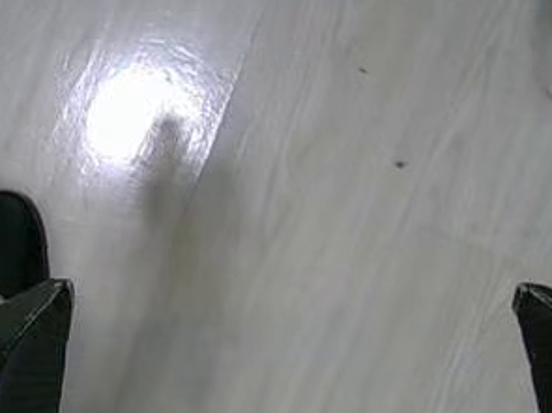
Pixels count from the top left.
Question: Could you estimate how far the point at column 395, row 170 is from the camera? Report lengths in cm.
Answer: 65.8

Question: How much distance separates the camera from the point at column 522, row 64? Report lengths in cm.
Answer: 66.5

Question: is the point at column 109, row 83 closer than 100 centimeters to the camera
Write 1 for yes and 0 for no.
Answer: 1

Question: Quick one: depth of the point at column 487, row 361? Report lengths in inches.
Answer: 26.9

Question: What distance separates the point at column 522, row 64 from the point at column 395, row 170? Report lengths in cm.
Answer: 14.3

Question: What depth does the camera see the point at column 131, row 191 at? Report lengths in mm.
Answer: 627

